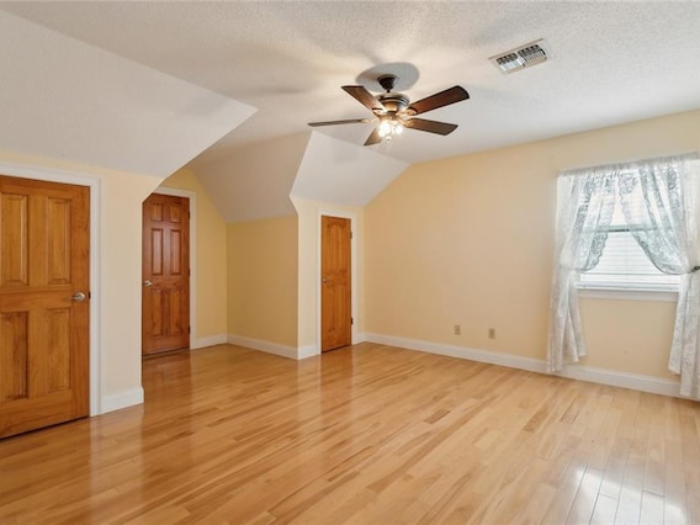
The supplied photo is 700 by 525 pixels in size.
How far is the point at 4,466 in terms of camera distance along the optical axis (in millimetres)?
2179

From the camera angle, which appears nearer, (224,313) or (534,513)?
(534,513)

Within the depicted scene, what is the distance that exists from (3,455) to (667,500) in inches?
157

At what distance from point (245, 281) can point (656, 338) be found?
4.86 meters

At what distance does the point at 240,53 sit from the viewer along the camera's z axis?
232 centimetres

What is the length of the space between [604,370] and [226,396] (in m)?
3.83

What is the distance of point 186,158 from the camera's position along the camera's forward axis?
3.37 meters

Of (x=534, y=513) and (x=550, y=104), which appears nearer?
(x=534, y=513)

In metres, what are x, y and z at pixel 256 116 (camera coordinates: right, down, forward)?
(-0.87, -1.37, 3.37)

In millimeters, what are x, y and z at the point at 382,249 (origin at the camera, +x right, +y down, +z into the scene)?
(492, -200, 5646)

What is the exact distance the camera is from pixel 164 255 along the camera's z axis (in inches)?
196

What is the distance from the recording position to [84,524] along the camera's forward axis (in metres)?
1.70

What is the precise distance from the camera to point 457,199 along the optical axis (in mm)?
4862

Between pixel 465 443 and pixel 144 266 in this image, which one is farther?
pixel 144 266

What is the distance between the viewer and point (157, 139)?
304cm

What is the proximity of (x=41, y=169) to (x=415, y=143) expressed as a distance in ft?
11.7

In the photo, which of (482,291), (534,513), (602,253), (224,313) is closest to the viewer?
(534,513)

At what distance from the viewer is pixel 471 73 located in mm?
2687

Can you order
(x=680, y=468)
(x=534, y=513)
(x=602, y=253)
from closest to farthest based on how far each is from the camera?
(x=534, y=513)
(x=680, y=468)
(x=602, y=253)

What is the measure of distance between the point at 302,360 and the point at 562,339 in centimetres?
298

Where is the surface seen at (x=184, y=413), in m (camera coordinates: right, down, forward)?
(-1.40, 1.27, 3.00)

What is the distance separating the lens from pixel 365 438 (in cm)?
265

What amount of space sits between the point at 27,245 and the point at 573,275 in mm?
4990
